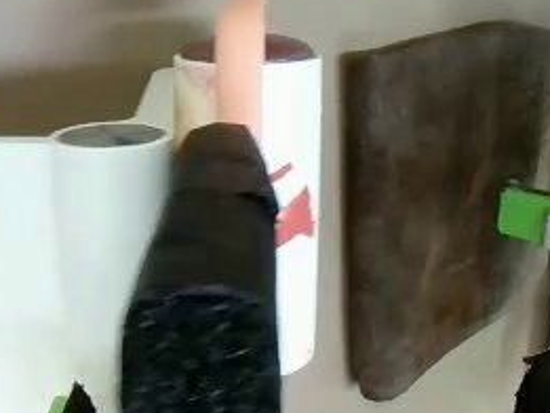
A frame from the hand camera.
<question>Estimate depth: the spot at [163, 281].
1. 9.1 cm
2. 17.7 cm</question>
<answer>1. 9.1 cm</answer>
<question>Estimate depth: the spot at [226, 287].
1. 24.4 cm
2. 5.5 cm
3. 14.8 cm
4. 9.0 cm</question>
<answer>4. 9.0 cm</answer>
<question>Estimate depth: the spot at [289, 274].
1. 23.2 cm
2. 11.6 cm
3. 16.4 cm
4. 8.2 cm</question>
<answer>1. 23.2 cm</answer>
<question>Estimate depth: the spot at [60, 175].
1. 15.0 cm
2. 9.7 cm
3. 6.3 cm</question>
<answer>1. 15.0 cm</answer>
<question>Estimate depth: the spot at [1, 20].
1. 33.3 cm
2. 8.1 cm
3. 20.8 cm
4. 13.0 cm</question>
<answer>3. 20.8 cm</answer>
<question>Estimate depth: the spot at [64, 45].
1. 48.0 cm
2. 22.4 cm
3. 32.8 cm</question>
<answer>2. 22.4 cm</answer>
